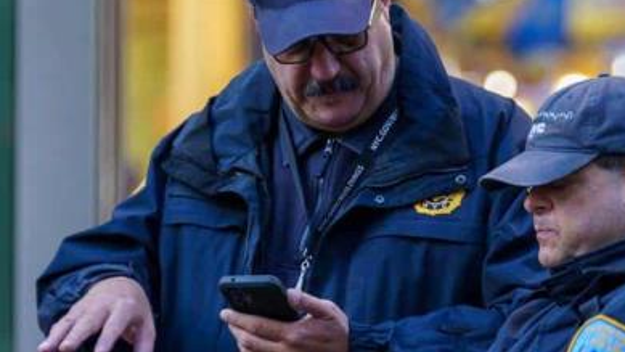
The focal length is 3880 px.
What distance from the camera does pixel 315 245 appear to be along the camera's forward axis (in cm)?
703

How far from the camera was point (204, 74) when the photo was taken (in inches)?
757

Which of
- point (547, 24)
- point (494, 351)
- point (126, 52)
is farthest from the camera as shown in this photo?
point (547, 24)

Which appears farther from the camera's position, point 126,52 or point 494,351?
point 126,52

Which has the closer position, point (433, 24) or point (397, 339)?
point (397, 339)

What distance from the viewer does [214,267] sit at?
7176mm

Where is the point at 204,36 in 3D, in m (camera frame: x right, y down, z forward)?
(-0.54, -0.70, 19.35)

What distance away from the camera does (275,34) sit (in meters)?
6.92

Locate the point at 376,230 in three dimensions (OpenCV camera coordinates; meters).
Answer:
(0.12, 0.10, 7.00)

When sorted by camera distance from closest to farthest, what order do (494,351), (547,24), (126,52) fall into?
1. (494,351)
2. (126,52)
3. (547,24)

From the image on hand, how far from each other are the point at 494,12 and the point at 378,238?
22919 mm

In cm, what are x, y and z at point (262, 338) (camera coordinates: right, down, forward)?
(-9, 28, 665)

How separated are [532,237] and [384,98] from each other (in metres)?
0.45

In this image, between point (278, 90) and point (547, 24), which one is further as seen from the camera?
point (547, 24)

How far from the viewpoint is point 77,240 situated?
23.9ft

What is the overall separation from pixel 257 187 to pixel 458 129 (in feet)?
1.26

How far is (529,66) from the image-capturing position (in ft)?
93.0

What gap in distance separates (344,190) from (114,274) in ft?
1.46

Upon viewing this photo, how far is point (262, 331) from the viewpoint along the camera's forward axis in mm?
6651

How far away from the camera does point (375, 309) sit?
700 cm

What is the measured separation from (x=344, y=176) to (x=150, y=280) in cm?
45

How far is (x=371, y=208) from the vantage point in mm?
6972

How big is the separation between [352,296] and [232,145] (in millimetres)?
408
